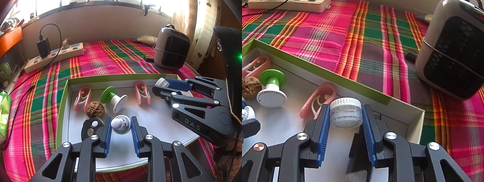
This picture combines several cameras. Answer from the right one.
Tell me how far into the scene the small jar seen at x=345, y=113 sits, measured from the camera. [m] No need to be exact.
0.11

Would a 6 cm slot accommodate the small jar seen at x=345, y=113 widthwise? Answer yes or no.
Yes

